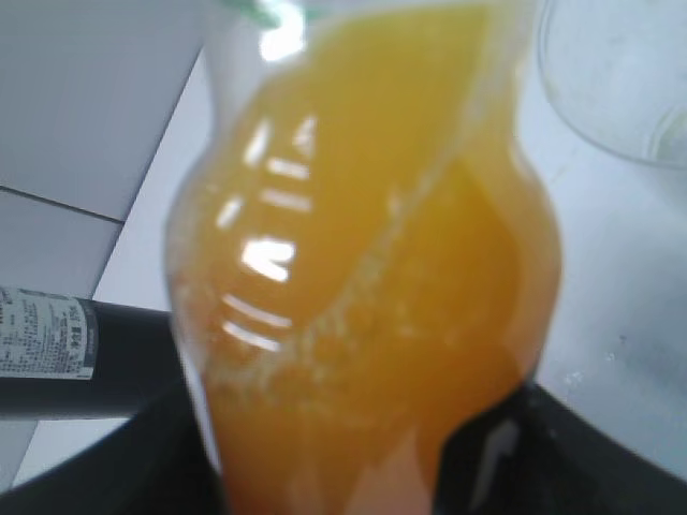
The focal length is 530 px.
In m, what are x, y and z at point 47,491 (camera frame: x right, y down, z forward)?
(-0.036, 0.031, 0.064)

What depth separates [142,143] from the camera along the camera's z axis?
1.377 ft

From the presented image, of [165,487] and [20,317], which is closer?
[165,487]

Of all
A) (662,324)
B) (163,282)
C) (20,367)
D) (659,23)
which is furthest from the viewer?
(163,282)

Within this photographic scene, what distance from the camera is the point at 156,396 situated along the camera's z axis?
0.277 meters

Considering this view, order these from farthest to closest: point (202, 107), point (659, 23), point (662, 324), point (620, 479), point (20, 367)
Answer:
point (202, 107), point (20, 367), point (659, 23), point (662, 324), point (620, 479)

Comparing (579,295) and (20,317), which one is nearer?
(579,295)

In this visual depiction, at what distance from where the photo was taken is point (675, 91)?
185 mm

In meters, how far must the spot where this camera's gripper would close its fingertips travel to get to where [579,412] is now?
0.098

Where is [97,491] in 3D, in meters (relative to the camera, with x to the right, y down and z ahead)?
(-0.030, 0.031, 0.064)

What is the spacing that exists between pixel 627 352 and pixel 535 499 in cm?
11.2

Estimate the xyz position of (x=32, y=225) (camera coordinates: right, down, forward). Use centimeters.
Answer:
(-22.7, -1.0, 39.0)

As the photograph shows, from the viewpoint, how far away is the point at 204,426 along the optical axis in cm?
8.9

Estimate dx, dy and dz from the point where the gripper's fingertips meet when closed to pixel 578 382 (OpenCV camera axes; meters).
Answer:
(0.077, 0.013, 0.060)

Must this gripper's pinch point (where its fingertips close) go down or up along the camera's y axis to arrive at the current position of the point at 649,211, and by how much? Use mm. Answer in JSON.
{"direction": "up", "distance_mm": 45}

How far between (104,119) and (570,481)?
1.329ft

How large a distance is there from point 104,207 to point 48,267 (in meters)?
0.061

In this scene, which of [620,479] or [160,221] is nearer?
[620,479]

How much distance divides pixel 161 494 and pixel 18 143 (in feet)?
1.205

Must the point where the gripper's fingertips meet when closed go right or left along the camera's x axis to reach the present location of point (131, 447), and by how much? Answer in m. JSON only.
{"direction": "left", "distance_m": 0.033}

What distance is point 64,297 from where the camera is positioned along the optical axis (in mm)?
260

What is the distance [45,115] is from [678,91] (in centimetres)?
37.3

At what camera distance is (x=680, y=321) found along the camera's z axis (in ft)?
0.546

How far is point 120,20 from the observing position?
0.381 meters

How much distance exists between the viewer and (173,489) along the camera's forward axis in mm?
75

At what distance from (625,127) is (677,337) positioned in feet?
0.250

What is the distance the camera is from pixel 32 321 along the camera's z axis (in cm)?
23.2
